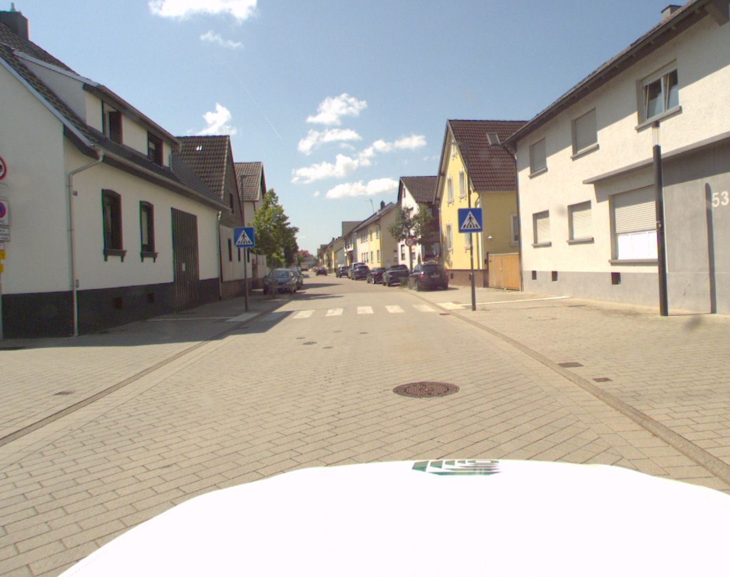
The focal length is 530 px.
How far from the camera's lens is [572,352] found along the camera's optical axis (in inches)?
318

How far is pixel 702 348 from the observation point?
289 inches

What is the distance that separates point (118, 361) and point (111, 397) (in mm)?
2996

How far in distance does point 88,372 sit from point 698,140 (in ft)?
42.3

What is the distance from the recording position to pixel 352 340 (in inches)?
424

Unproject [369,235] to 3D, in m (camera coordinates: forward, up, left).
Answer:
(69.12, 6.84, -1.05)

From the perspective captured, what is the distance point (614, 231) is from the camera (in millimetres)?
15280

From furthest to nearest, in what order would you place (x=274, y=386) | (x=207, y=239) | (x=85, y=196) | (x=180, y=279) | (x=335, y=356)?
(x=207, y=239) → (x=180, y=279) → (x=85, y=196) → (x=335, y=356) → (x=274, y=386)

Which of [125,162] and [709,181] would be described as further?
[125,162]

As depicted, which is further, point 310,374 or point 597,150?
point 597,150

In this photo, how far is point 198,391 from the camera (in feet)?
24.3

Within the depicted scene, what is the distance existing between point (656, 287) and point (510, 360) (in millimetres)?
7692

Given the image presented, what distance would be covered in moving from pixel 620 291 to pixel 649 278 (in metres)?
1.60

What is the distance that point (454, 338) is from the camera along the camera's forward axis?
10333mm

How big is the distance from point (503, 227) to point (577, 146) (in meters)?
10.5

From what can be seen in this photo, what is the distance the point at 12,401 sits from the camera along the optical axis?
7.57 m

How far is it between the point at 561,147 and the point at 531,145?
3321 mm

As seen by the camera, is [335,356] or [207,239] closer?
[335,356]

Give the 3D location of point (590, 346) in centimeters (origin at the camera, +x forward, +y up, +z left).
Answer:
(838, -96, -376)

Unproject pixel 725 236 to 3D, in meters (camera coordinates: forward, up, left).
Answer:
(10.39, 1.09, -7.83)

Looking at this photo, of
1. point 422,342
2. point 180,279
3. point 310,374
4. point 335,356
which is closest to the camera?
point 310,374

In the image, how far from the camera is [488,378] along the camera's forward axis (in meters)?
6.64

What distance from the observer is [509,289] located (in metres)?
25.8
